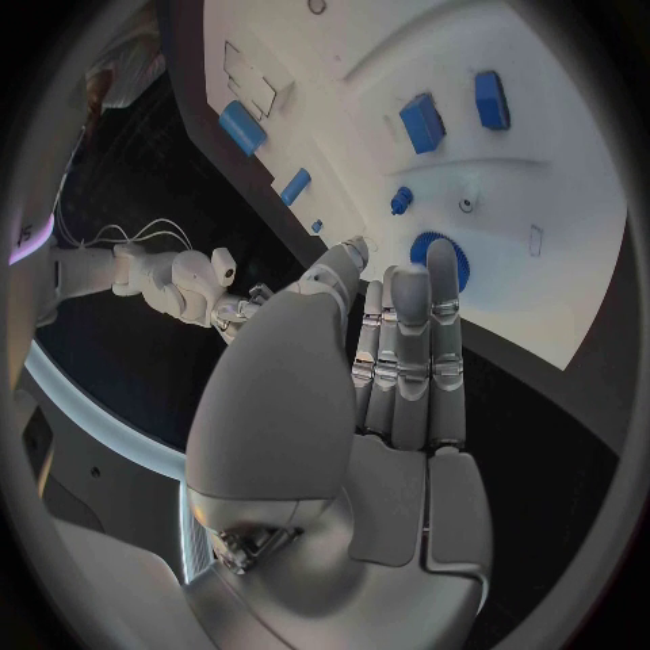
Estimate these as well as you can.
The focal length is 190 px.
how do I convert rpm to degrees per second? Multiply the rpm by 6 to get degrees per second.
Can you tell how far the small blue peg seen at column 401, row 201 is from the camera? 12.5 centimeters
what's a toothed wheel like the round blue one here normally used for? Transmitting rotation and torque
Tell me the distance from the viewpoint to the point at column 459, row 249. 12.6 centimeters
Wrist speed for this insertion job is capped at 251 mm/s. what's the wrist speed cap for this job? The wrist speed is capped at 251 mm/s.
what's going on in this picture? A wrist camera view shows a grey robot hand reaching toward a pale work surface with assorted blue parts on it, with a second robot arm off to the left.
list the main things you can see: A grey robot hand, another robot arm with white cables, a pale work surface, and blue blocks, cylinders and gear-like parts.
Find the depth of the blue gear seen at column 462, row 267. 12.9 centimeters
